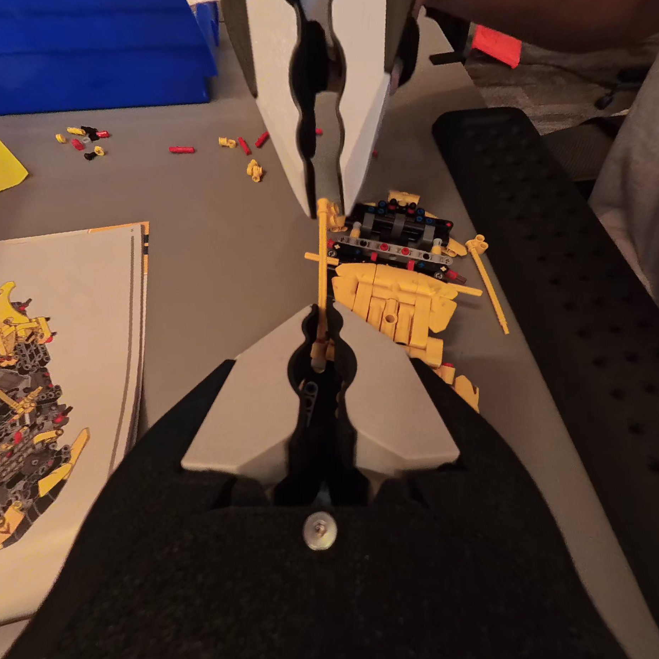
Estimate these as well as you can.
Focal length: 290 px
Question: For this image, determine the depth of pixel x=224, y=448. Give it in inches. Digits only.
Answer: 2.6

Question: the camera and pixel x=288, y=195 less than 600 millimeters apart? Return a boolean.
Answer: true

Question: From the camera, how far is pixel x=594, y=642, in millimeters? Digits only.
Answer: 41

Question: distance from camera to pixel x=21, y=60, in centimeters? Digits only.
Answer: 26.4

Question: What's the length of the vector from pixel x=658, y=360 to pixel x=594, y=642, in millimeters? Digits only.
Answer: 240

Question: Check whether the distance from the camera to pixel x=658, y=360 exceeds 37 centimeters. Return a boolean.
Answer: false

